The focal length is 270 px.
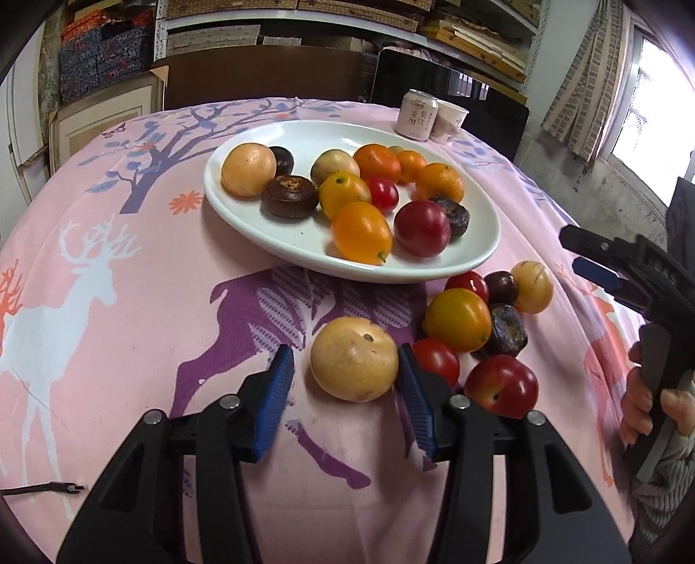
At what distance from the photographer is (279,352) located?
0.367 feet

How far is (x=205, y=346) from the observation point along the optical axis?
124mm

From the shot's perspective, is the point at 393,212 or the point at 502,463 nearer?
the point at 502,463

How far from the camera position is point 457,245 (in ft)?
0.651

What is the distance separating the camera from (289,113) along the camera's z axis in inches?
15.53

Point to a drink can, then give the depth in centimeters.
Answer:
(416, 115), 38.0 centimeters

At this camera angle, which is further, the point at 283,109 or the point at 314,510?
the point at 283,109

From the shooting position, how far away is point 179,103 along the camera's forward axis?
0.725 meters

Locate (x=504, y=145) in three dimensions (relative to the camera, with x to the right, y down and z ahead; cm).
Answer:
(92.1, -80.6, 117.9)

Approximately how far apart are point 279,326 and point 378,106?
633mm

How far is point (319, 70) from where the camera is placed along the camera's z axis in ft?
2.728

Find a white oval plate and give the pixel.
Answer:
(278, 230)

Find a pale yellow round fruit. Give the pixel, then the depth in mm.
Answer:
(354, 358), 103 mm

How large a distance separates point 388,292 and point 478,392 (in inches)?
3.35

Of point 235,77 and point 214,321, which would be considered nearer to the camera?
point 214,321

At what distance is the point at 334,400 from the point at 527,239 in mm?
284

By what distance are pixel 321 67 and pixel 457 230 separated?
3.537ft

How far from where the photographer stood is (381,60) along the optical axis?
78.4 centimetres

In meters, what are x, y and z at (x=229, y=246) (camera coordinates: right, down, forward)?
(-0.079, -0.027, 0.171)

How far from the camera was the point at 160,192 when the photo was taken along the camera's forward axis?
0.199 m

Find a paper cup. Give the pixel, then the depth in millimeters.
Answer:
[450,122], 400 millimeters
